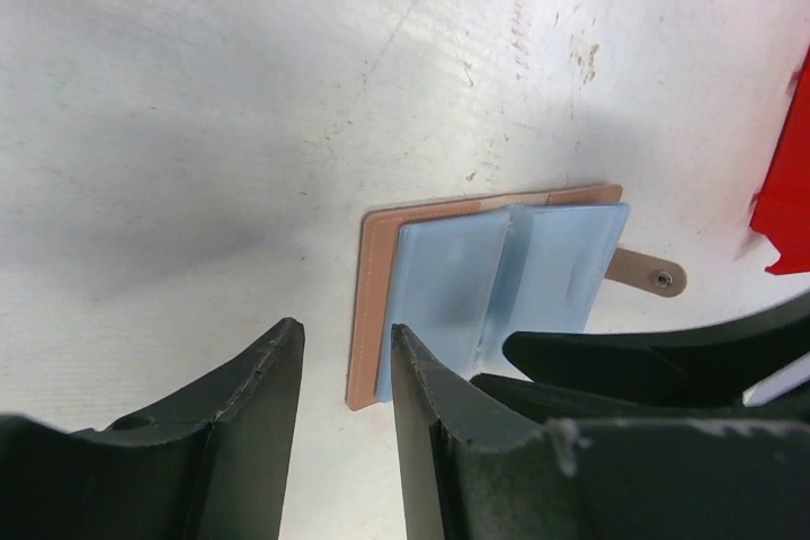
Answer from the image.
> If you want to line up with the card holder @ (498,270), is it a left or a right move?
right
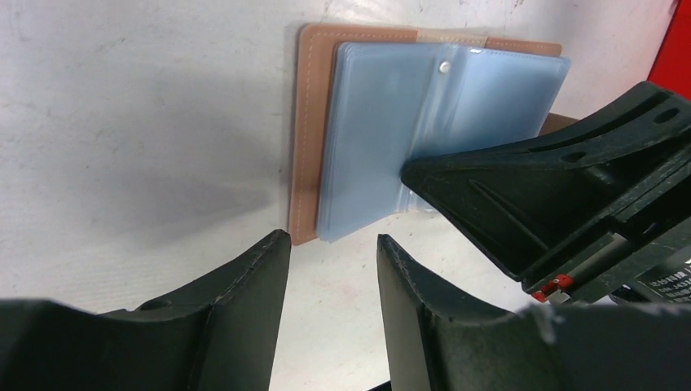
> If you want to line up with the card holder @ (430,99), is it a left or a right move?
right
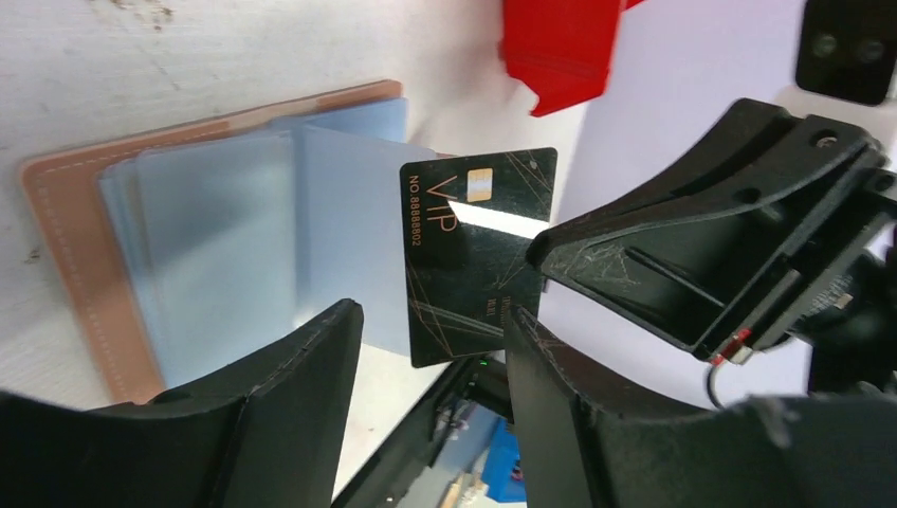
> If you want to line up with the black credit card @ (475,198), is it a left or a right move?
right
